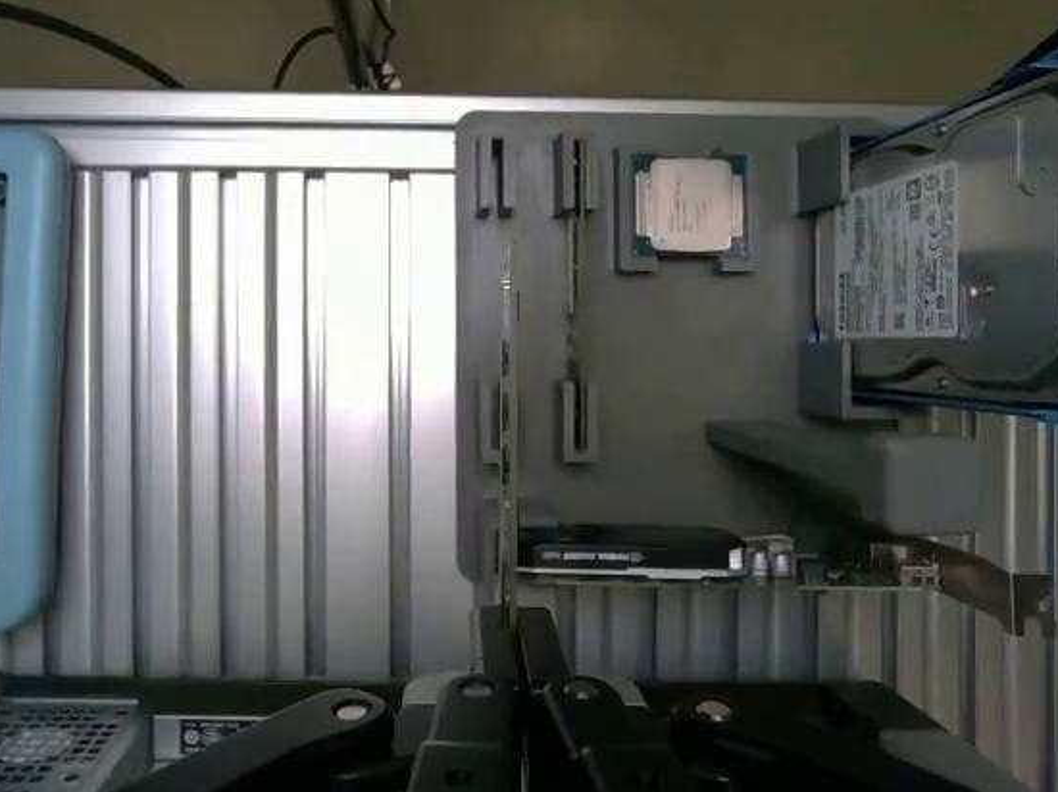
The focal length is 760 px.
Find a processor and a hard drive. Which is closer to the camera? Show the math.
Processor: at (687, 208), depth ~ 34.0 cm
Hard drive: at (943, 260), depth ~ 26.6 cm
Depths: 26.6 < 34.0
Closer: hard drive
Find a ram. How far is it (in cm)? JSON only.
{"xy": [568, 287], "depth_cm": 34.8}
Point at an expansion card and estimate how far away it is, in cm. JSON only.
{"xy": [645, 552], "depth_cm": 27.8}
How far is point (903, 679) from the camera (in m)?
0.366
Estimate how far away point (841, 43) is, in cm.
125.5
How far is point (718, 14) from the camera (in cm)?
124.4
